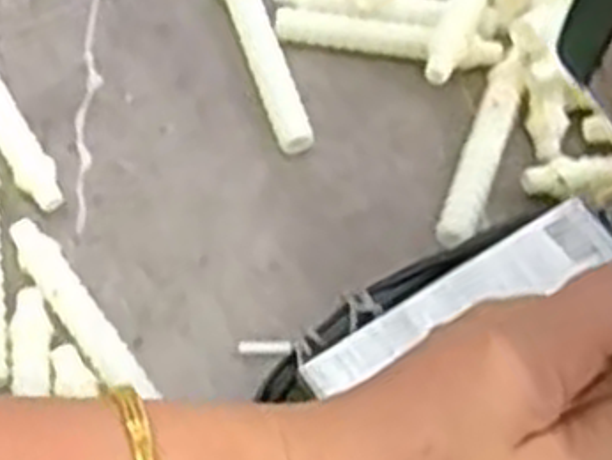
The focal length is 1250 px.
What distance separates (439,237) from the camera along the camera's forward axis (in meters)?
0.480

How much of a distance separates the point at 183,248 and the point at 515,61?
158mm

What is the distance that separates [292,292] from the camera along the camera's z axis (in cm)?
47.4

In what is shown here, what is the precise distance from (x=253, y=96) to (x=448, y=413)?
0.213m

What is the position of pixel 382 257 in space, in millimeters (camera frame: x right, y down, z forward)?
(29, 10, 481)

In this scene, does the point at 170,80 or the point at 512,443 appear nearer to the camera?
the point at 512,443

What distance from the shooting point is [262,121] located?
504mm

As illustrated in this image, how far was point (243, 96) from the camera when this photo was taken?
510 mm

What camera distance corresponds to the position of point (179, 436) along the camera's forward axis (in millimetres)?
339

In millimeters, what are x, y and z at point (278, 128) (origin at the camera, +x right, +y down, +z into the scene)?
(-11, -40, 493)

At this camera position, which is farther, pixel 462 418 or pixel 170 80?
pixel 170 80

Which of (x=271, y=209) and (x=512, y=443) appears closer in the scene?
(x=512, y=443)

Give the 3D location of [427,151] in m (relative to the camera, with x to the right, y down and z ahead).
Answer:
(0.049, -0.032, 0.509)

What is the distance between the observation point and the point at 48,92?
50.2 centimetres

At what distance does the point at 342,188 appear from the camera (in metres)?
0.495

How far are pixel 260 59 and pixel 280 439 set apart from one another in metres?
0.206

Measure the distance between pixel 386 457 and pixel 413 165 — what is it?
19.4cm

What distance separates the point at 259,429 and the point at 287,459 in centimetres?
1.2

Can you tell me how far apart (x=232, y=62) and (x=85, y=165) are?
7.8cm

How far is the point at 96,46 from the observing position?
0.510m

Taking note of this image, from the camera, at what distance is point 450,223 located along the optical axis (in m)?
0.481
